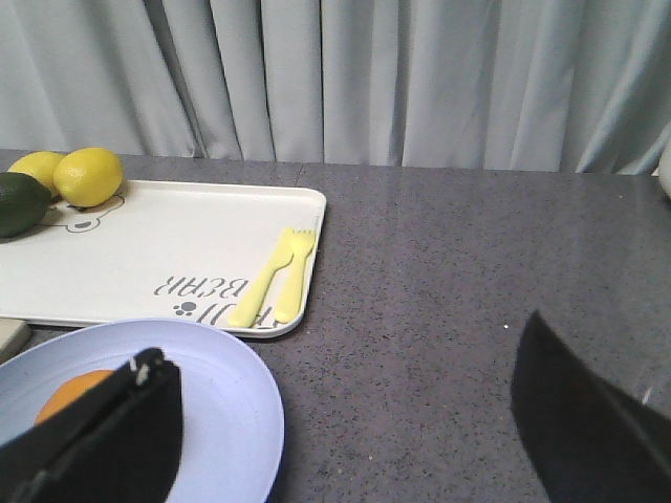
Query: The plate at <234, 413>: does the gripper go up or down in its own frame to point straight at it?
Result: Down
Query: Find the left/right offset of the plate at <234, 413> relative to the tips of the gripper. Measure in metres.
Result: Left 0.073 m
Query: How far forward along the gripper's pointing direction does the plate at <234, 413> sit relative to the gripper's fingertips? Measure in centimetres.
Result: About 20.0 cm
